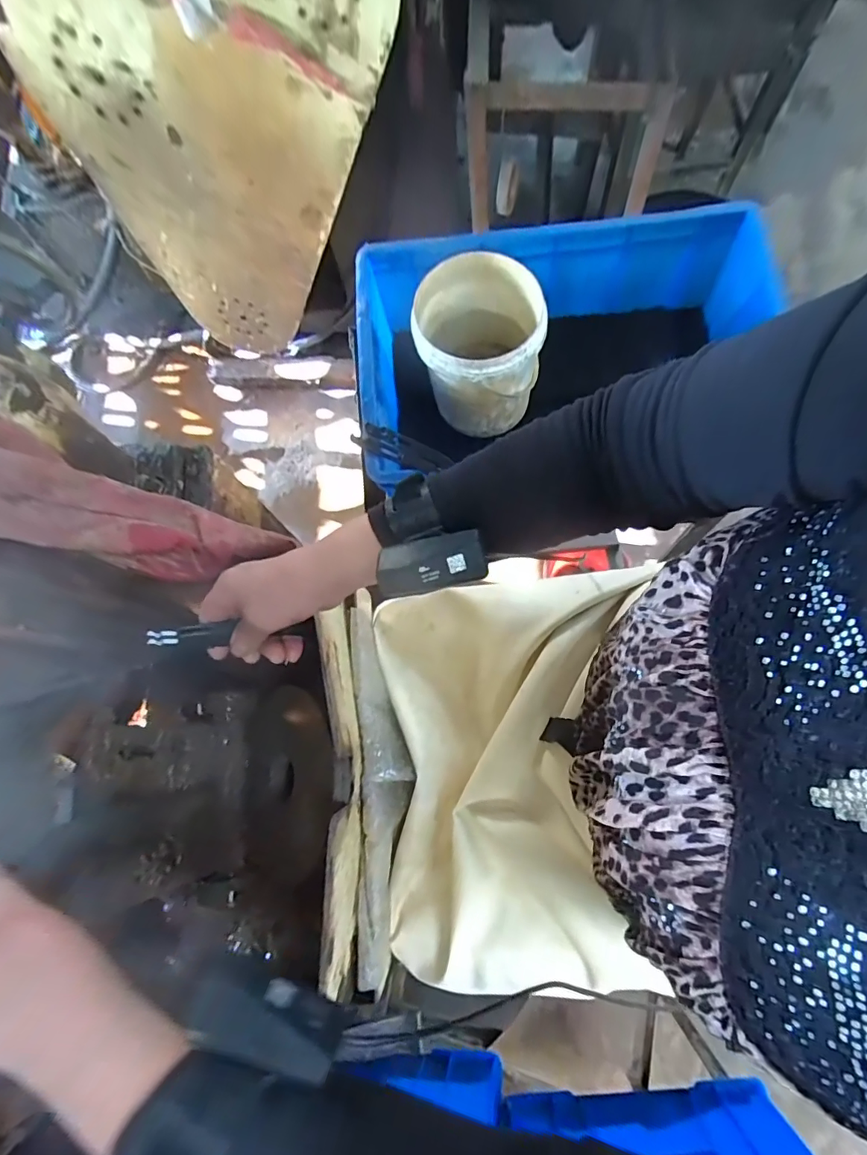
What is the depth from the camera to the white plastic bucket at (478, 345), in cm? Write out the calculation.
Opposite edges: (478, 251), (478, 438)
Real span across the line of sight ≈ 24.6 cm
Apparent span = 438 − 251 = 187 px
Focal length ≈ 470 px
Distance from the camera = focal length × real span / apparent span = 470 × 24.6 / 187 = 61.8 cm
